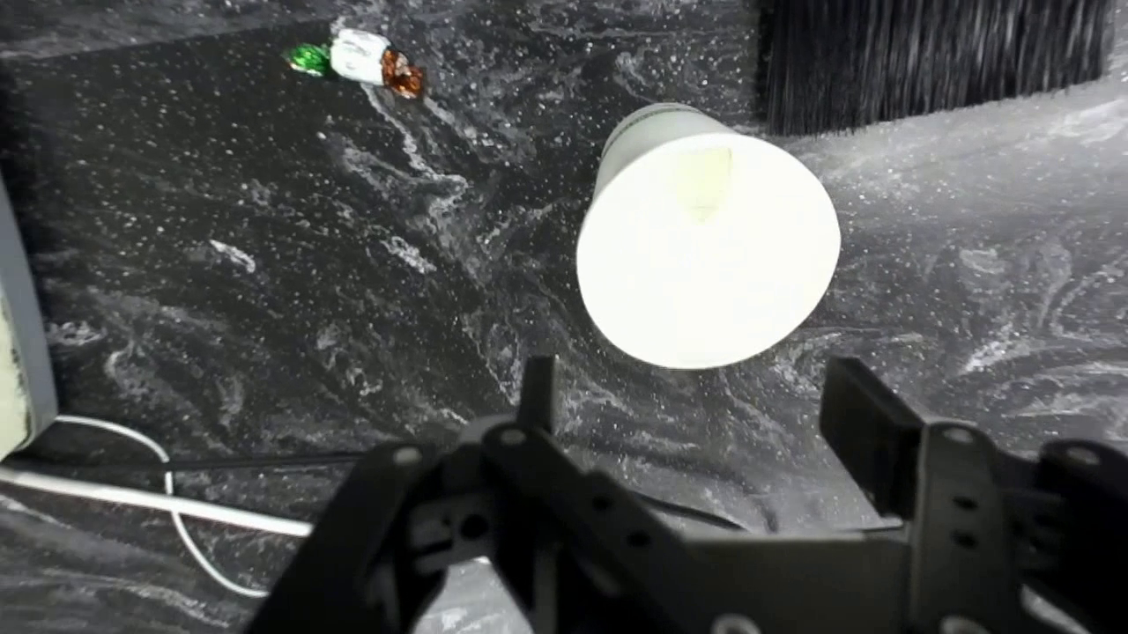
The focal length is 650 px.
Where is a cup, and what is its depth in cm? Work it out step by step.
Location: (704, 263)
Endpoints: (592, 200), (817, 303)
Span in the image = sqrt((817 - 592)^2 + (303 - 200)^2) = 247 px
Physical span: about 7.9 cm
Depth = focal length * physical span / span in the image = 650 * 7.9 / 247 = 20.8 cm
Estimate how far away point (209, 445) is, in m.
0.39
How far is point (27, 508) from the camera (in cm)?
41.6
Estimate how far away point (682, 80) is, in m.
0.29
